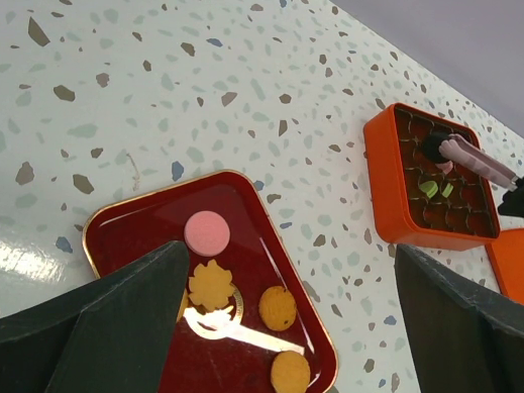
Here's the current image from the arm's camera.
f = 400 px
### Should a hand pushing the yellow flower-shaped cookie at column 210, row 284 toward the gripper rest on its left side, camera's view?
A. no
B. yes
B

### With pixel x growing to the right, is the gripper's x-coordinate larger or smaller than the yellow flower-shaped cookie at column 210, row 284's in the camera image?
A. smaller
B. larger
B

